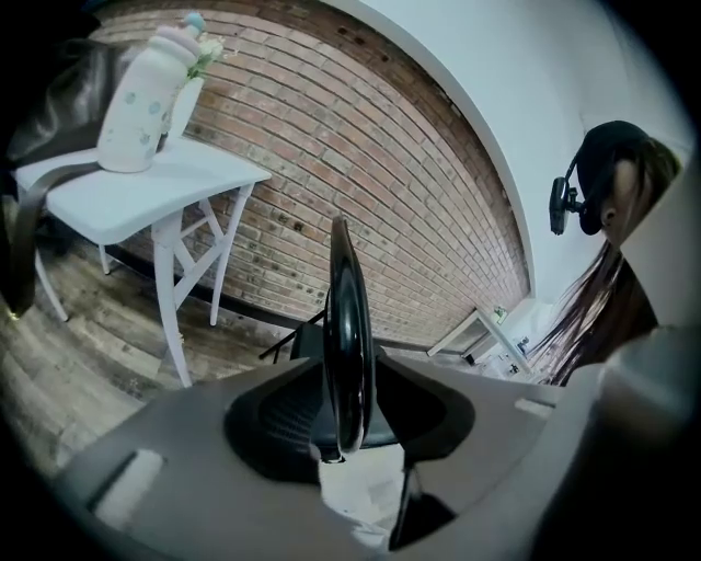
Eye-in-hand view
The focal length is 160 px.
Is point (402, 331) less than 300 cm away from where the picture was taken?
Answer:
Yes.
Give me the range from the camera to point (464, 199). [cm] No need to be exact.
Answer:
Approximately 72 cm.
What's the straight distance from point (378, 272) over to point (223, 149), in cm? No need to be exact.
Answer:
Approximately 87 cm.
How far does point (232, 176) lie from the point of view of this shot, in cm? No need to be exact.
Answer:
Approximately 26 cm.
How much farther from the camera is point (491, 277) than point (378, 272), in cm? No need to be exact.
Answer:
Approximately 30 cm.
Which is the more faraway one, point (353, 393) or point (223, 149)?
Answer:
Point (223, 149).
How far is point (491, 277) from point (232, 176), in cm? No need to be exact.
Answer:
Approximately 174 cm.
